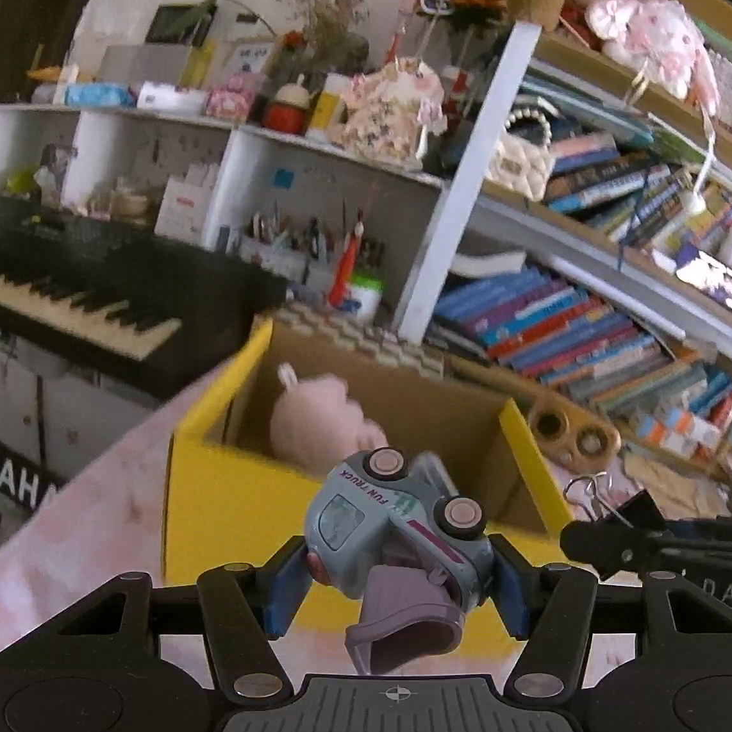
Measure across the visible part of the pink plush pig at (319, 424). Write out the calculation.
Physical size ~ 9.7 cm
Edge pixels: (272, 412), (387, 442)
Size in the image = sqrt((387 - 272)**2 + (442 - 412)**2) = 119 px
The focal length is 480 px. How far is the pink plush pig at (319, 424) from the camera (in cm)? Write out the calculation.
Depth = focal length * physical size / size in the image = 480 * 9.7 / 119 = 39.1 cm
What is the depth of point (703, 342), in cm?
83.9
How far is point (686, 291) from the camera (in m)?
0.683
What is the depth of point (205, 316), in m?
0.589
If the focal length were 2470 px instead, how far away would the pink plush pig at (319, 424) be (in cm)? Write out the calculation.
Depth = focal length * physical size / size in the image = 2470 * 9.7 / 119 = 201.3 cm
